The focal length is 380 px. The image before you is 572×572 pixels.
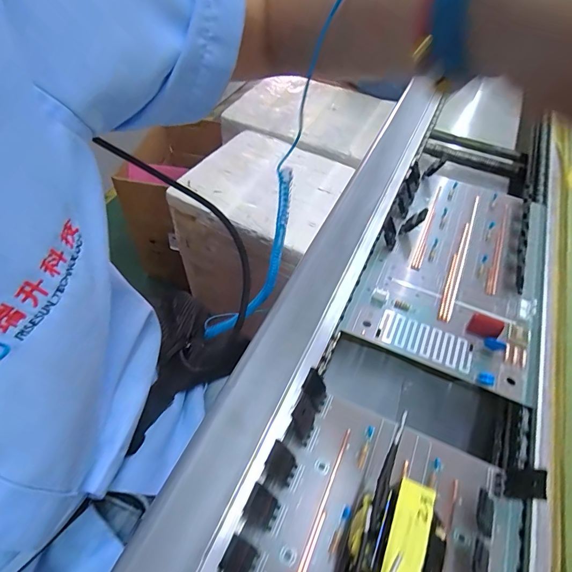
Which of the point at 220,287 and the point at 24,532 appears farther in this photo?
the point at 220,287

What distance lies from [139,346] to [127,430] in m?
0.063

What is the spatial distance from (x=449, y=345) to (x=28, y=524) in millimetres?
272

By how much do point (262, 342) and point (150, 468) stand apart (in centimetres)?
14.3

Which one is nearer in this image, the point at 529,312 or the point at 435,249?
the point at 529,312

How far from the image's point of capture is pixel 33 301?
0.518 ft

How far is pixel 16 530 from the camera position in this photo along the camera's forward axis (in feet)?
0.594

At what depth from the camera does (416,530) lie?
156 millimetres

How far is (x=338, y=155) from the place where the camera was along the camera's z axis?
32.38 inches

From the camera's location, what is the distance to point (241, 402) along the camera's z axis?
0.284 metres

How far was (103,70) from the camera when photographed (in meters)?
0.180

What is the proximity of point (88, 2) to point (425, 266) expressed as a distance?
277mm

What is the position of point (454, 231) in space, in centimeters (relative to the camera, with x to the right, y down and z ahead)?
(15.3, -5.0, 34.3)

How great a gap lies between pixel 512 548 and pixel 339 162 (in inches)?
28.96

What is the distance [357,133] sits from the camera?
34.06 inches

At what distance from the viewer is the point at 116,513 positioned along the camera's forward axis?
0.291 m

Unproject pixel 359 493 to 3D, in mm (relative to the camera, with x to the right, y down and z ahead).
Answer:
(41, 114, 207)

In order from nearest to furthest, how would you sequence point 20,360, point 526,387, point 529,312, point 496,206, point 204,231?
point 20,360, point 526,387, point 529,312, point 496,206, point 204,231

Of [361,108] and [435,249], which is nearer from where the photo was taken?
[435,249]

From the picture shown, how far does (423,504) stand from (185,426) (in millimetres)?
252

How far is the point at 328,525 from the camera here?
0.196 metres

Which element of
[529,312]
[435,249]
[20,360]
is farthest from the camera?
[435,249]

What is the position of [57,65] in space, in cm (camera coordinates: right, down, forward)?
(-10.2, -9.9, 16.8)
